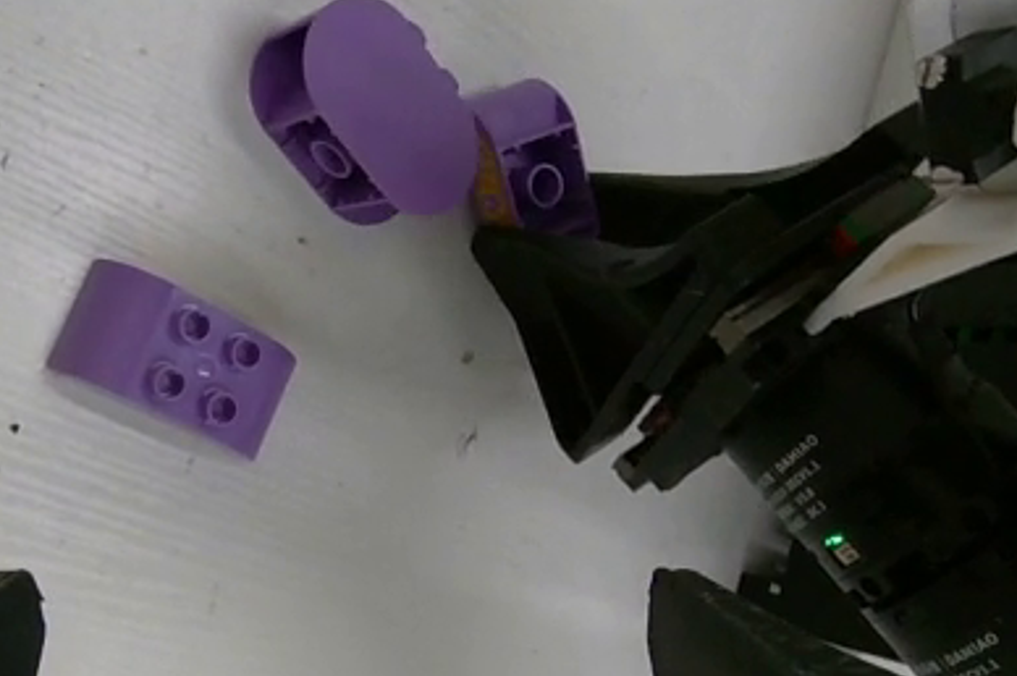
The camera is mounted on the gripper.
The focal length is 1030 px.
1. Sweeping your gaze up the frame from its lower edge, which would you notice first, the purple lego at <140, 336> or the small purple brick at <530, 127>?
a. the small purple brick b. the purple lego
b
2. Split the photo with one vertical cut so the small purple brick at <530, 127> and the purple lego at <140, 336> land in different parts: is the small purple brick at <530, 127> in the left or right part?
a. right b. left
a
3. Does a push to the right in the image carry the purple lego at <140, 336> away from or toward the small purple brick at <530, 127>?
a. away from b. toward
b
